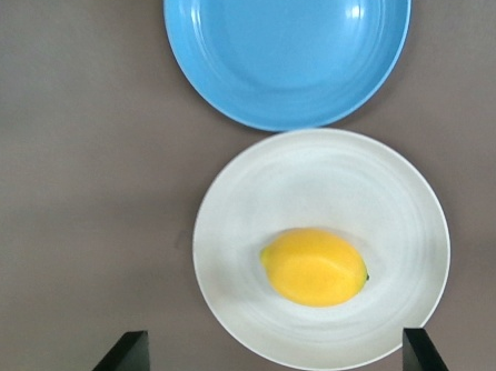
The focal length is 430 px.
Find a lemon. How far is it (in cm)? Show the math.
Pixel: (315, 268)
Edges: (280, 234), (346, 300)
Span in pixels = √((346 - 280)² + (300 - 234)²) = 93 px
Real span ≈ 7.7 cm
Distance from the camera = focal length · real span / span in pixels = 430 · 7.7 / 93 = 35.6 cm
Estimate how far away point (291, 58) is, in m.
0.37
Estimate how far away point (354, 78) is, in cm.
35.9
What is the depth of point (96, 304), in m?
0.43
